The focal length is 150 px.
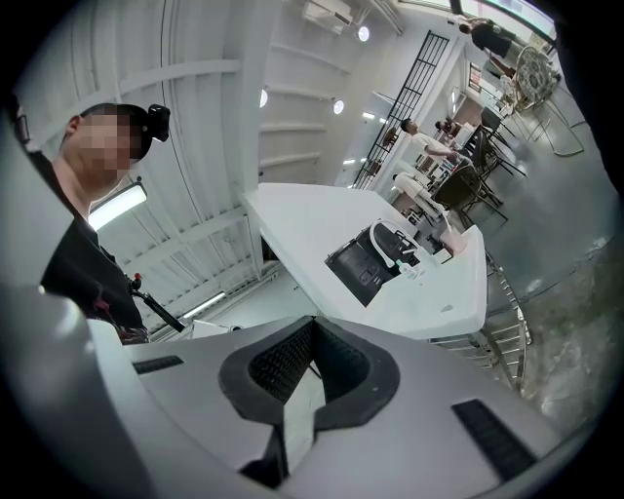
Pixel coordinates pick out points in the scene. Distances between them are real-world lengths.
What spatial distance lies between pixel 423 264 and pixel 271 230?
141.7cm

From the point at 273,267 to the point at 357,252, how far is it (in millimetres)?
3046

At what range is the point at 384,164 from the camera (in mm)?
4901

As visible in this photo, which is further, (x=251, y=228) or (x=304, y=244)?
(x=251, y=228)

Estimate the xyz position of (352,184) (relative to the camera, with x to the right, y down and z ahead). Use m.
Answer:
(1.852, -2.841, 6.557)

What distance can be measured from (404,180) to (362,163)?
11.879 ft

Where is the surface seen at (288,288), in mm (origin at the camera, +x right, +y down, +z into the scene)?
(-776, 1368, 4412)

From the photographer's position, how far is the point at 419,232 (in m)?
3.64

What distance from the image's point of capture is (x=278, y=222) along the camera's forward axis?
1683mm

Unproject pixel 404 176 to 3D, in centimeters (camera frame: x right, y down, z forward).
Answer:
(198.0, -148.1, 275.1)

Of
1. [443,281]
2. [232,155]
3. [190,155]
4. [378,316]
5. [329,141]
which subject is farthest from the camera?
[329,141]

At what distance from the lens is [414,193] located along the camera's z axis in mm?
2720

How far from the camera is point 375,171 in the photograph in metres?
5.48

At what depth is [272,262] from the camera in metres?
3.93

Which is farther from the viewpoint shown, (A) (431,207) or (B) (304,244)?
(A) (431,207)

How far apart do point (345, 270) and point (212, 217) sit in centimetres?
207.5

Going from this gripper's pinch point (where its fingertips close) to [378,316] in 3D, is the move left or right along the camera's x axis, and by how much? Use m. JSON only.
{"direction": "right", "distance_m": 0.374}

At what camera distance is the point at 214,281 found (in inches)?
116.68

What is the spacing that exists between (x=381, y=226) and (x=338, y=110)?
15.062 feet

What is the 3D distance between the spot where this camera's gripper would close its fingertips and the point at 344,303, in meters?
1.36

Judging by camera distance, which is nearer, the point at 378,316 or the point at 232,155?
the point at 378,316

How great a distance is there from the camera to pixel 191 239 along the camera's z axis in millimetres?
1744

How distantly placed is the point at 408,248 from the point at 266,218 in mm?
2282

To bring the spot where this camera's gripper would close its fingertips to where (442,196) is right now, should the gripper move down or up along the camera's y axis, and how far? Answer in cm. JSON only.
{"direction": "up", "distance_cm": 52.1}

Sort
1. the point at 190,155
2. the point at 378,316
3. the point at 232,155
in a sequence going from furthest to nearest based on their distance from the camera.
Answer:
the point at 232,155 → the point at 190,155 → the point at 378,316

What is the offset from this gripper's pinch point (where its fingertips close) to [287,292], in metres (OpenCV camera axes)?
(-0.790, 1.420, 4.240)

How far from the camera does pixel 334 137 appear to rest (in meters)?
4.99
